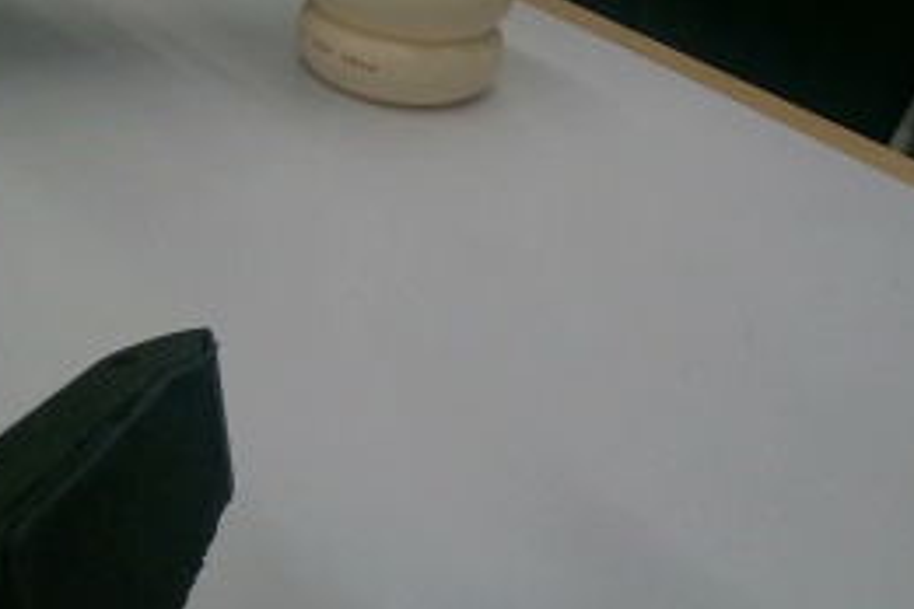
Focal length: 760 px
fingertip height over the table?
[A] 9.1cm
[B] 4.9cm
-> A
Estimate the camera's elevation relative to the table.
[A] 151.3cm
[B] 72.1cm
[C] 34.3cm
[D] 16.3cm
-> D
